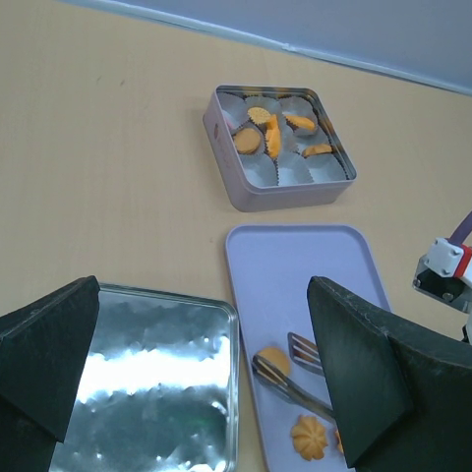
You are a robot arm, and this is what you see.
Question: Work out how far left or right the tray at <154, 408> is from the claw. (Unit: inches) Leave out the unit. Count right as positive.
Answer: -2.2

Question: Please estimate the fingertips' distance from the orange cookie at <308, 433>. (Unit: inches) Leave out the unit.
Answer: 13.1

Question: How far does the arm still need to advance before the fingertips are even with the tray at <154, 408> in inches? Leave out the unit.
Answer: 1.2

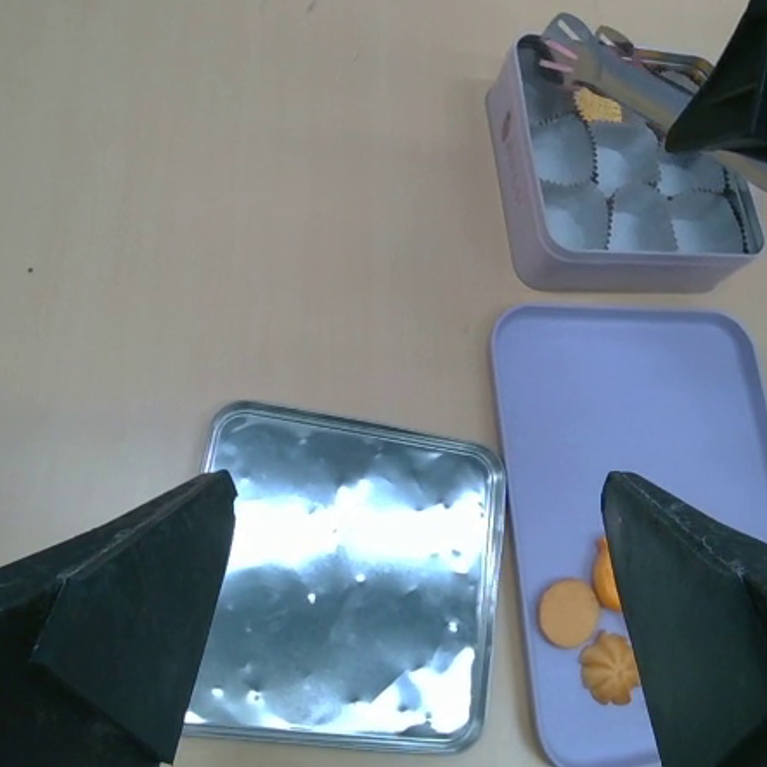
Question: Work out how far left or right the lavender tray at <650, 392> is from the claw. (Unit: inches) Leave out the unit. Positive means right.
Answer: 6.2

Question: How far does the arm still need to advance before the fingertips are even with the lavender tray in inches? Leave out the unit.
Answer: 9.5

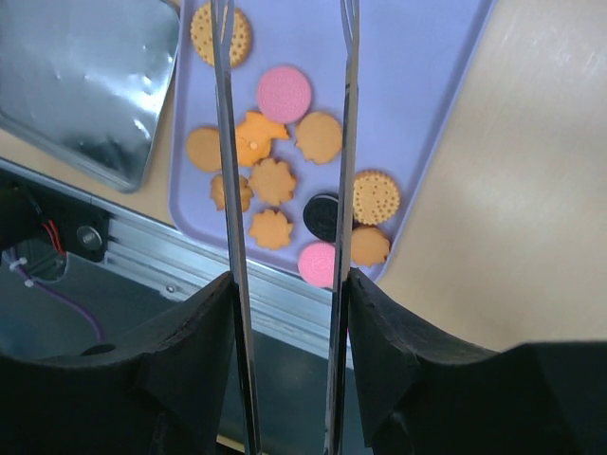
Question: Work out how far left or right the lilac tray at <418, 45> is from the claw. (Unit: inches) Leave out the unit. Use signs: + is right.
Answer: 3.5

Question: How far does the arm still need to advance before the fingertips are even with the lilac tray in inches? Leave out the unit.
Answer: 7.9

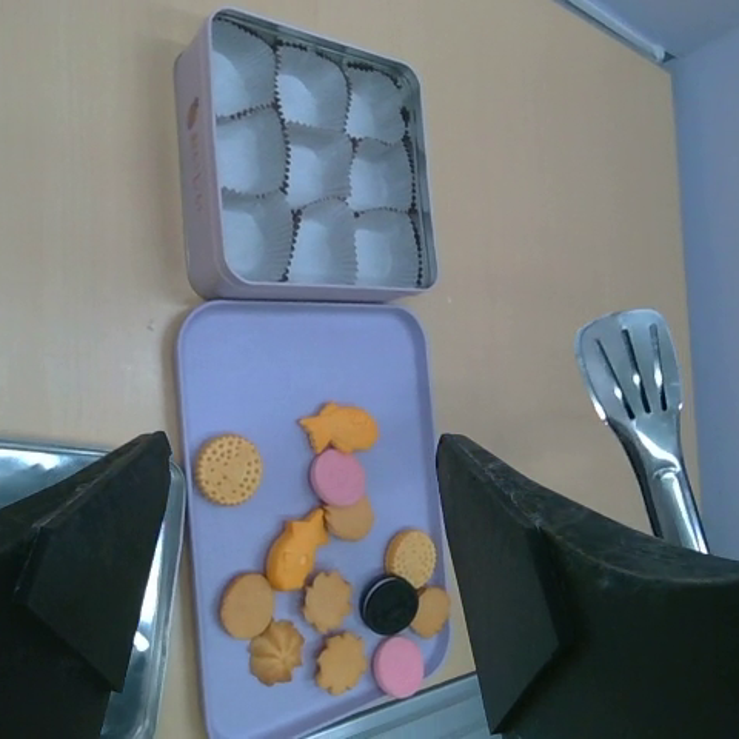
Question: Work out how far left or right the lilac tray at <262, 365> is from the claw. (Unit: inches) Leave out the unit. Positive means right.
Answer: -1.6

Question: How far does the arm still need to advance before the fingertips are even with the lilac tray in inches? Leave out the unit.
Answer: 8.0

